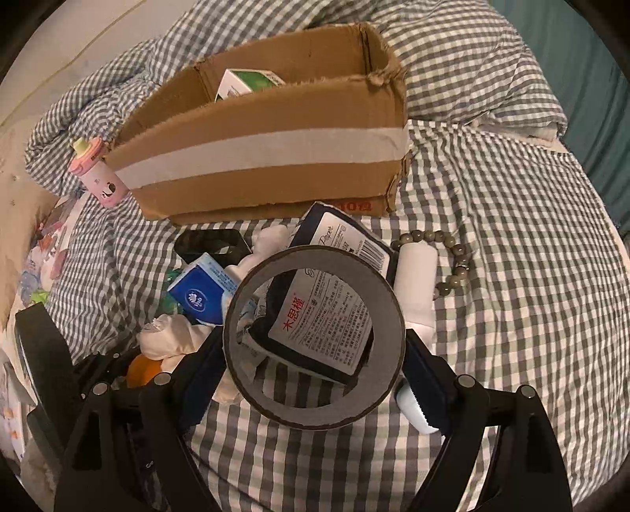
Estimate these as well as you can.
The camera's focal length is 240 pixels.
Q1. What is the depth value of pixel 352,159 (cm)? Roughly is fine.
A1. about 16 centimeters

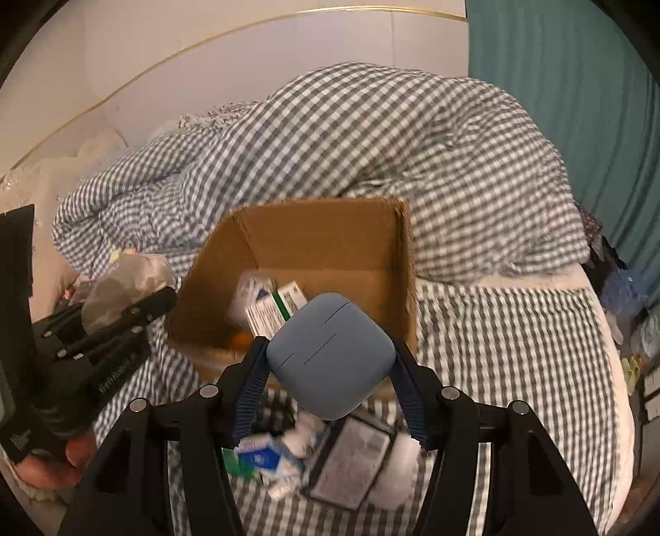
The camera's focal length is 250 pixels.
Q2. What is the depth value of pixel 319,58 (cm)? Roughly is fine.
A2. about 79 centimeters

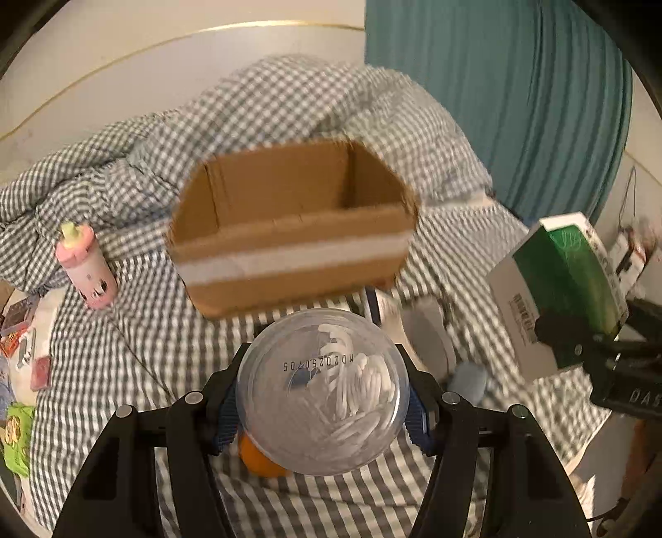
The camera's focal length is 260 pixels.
Q3. What is the depth value of pixel 399,441 (cm)? Roughly is fine.
A3. about 21 centimeters

